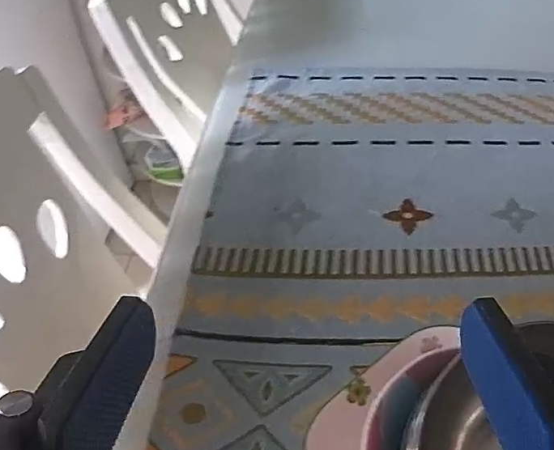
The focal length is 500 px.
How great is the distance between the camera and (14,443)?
0.227 ft

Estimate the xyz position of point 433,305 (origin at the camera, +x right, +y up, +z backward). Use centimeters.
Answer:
(12.0, -6.4, -36.8)

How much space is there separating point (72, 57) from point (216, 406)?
1.117m

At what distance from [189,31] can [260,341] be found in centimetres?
52.6

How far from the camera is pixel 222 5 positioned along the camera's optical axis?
0.822 metres

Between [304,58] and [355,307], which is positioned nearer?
[355,307]

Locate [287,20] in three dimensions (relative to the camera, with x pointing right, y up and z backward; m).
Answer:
(0.015, 0.312, -0.716)

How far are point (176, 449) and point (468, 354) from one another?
26.7 centimetres

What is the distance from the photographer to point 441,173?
460 millimetres

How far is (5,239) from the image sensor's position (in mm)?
376

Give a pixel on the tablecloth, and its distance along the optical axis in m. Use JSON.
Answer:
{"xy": [470, 184], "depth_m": 0.447}

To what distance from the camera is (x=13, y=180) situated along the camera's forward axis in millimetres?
387

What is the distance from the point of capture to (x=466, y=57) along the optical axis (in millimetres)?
597

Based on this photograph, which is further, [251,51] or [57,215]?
[251,51]

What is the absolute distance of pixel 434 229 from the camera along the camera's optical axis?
417mm

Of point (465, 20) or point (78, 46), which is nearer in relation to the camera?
point (465, 20)

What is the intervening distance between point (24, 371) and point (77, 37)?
3.456 ft

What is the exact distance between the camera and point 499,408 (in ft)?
0.294
